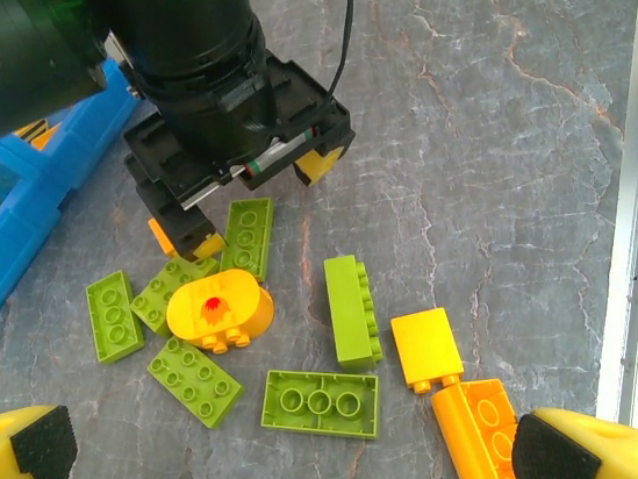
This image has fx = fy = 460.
Sweeping your eyes across this photo in one direction, from which side, right or left, should you start so that the orange lego near [222, 309] is seen before the studded green brick near [116, 330]? Answer: right
Should a planner that only sees the right half of the picture be able to grasp the orange lego near [222, 309]? Answer: no
To slide the dropped green lego near [190, 374] to the horizontal centre of the photo, which way should it move, left or right? Answer: right
On which side should I place a label so it sits over the studded green brick near [116, 330], right or left? Answer: left
